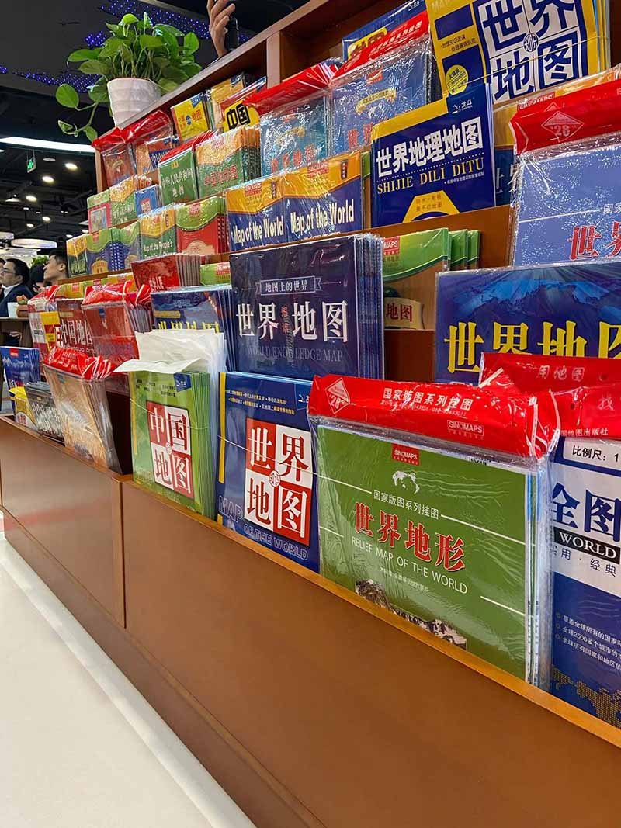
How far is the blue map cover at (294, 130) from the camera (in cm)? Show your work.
Edge pixels: (326, 95), (262, 176)
Physical size ≈ 21.9 cm
Size in pixels = √((326 - 262)² + (176 - 95)²) = 103 px
Focal length ≈ 570 px
Depth = focal length × physical size / size in pixels = 570 × 21.9 / 103 = 121.2 cm
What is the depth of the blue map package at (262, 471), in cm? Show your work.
Edge pixels: (270, 376), (270, 549)
Physical size ≈ 27.8 cm
Size in pixels = 549 - 376 = 173 px
Depth = focal length × physical size / size in pixels = 570 × 27.8 / 173 = 91.6 cm
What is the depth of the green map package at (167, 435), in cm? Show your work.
Edge pixels: (197, 371), (203, 516)
Physical size ≈ 27.7 cm
Size in pixels = √((203 - 197)² + (516 - 371)²) = 145 px
Depth = focal length × physical size / size in pixels = 570 × 27.7 / 145 = 108.9 cm
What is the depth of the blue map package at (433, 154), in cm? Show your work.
Edge pixels: (488, 85), (373, 226)
Physical size ≈ 26.9 cm
Size in pixels = √((488 - 373)² + (226 - 85)²) = 182 px
Depth = focal length × physical size / size in pixels = 570 × 26.9 / 182 = 84.2 cm
